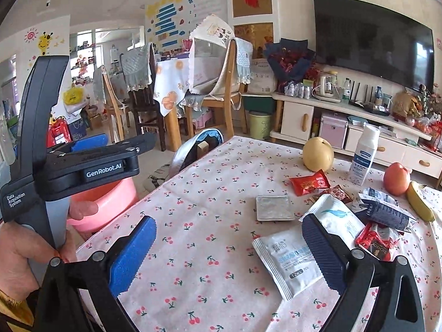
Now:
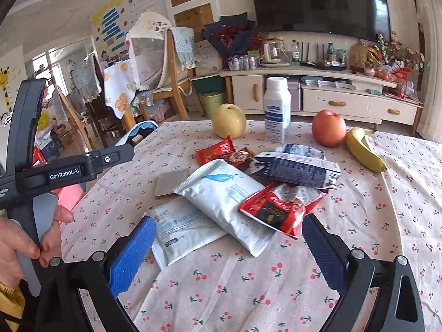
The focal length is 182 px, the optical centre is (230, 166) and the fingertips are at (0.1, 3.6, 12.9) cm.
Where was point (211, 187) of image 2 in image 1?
[335, 222]
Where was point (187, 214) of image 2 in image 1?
[305, 244]
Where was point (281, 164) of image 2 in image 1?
[382, 208]
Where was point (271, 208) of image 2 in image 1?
[376, 245]
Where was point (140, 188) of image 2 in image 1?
[231, 206]
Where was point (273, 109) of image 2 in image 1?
[364, 154]
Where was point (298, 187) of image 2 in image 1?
[389, 228]
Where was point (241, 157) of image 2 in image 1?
[341, 195]
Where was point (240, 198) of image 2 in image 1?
[354, 234]
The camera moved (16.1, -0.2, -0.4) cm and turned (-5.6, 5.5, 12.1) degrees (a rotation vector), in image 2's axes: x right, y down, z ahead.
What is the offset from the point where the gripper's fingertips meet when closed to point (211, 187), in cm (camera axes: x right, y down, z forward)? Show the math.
Match in image 1: (335, 222)
Lens distortion: too large to triangulate
Depth by eye ~ 23.5 cm
Right of the camera ~ -2.6 cm
Down from the camera ~ 2.8 cm
Offset = (right, down, depth) - fingertips = (-2.6, 2.8, 23.5) - (0.1, 3.6, 12.9) = (-2.7, -0.8, 10.6) cm
Between the fingers? no
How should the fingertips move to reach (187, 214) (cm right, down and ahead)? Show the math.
Match in image 1: (305, 244)
Lens distortion: too large to triangulate
Depth by eye ~ 24.0 cm
Right of the camera ~ -6.0 cm
Down from the camera ~ 6.6 cm
Offset = (right, down, depth) - fingertips = (-6.0, 6.6, 24.0) - (0.1, 3.6, 12.9) = (-6.1, 3.0, 11.1) cm
Between the fingers? no
